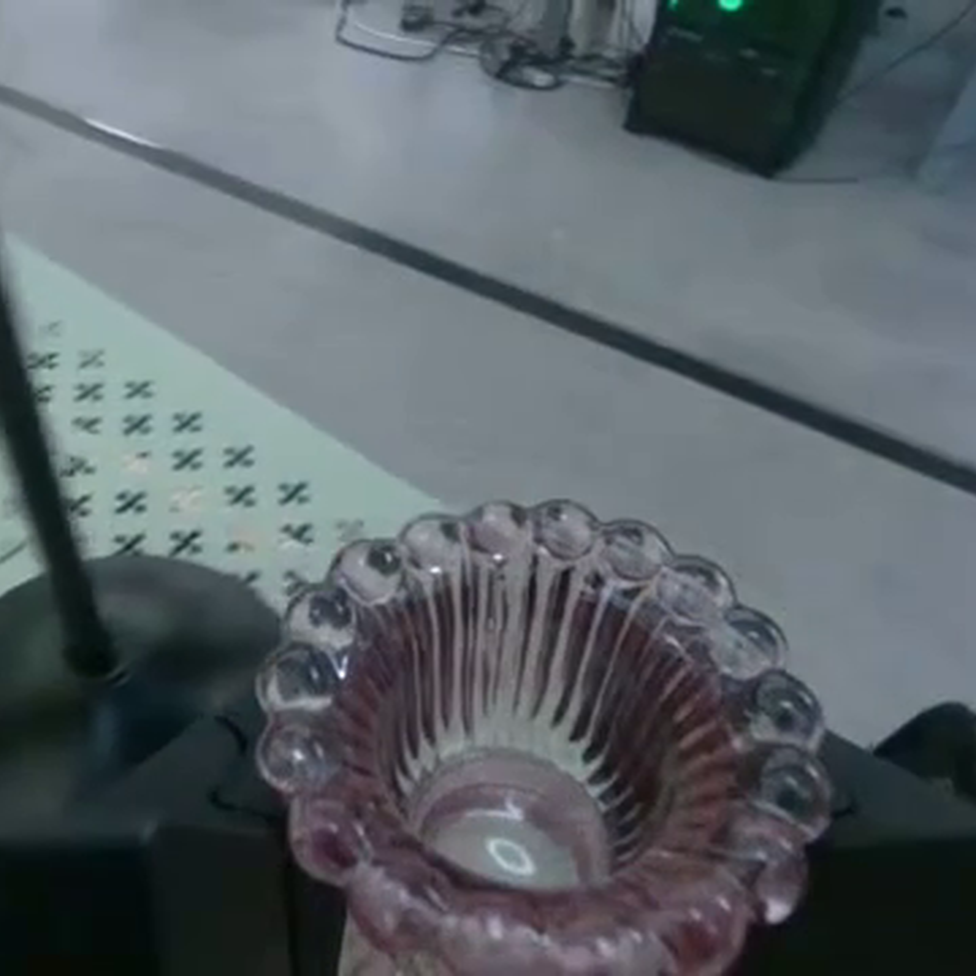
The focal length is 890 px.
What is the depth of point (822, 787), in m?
0.06
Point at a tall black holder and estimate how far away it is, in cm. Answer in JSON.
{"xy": [115, 649], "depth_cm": 13.1}
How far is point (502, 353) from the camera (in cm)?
133.2
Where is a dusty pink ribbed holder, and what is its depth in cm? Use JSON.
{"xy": [543, 733], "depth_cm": 8.7}
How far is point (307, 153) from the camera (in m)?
1.68
